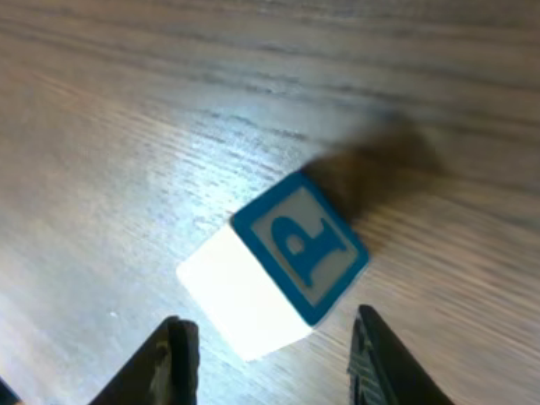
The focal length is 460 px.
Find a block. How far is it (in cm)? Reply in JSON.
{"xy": [274, 268], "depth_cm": 9.6}
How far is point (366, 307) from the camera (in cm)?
9.6
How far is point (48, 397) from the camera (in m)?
0.385
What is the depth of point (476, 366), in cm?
10.7
